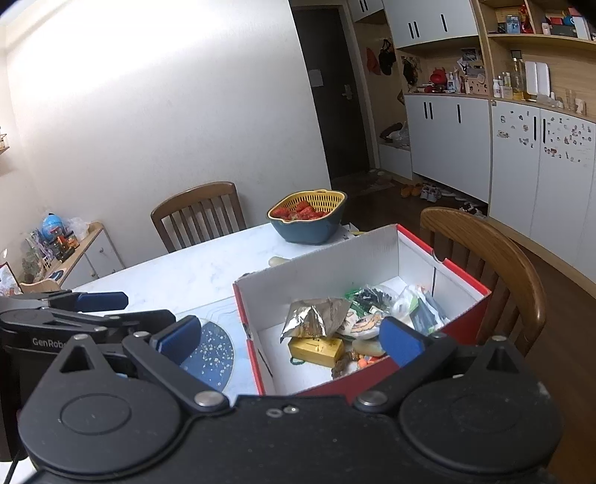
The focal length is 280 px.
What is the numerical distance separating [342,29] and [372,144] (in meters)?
1.50

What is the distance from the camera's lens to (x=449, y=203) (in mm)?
2209

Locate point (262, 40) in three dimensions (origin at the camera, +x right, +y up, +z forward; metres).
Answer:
(-0.155, 1.084, 1.092)

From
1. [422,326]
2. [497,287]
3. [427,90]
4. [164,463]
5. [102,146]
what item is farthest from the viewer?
[427,90]

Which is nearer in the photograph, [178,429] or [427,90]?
[178,429]

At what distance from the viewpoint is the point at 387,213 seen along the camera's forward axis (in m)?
2.37

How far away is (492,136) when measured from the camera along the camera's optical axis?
4.699ft

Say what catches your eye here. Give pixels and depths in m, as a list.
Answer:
- crumpled foil packet [317,317]: 0.353 m

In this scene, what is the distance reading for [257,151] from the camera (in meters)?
1.37

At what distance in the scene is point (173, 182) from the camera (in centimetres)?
131.2

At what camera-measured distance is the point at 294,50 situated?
3.794ft

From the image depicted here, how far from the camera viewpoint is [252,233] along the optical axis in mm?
777

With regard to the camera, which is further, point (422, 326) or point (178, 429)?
point (422, 326)

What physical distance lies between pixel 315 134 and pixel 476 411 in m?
1.52

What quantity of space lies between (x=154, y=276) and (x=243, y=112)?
96.3 cm

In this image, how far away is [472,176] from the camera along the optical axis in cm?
178.8

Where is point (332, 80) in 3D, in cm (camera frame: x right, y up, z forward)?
(44.4, 197.5, 268.9)

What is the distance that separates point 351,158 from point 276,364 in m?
3.16
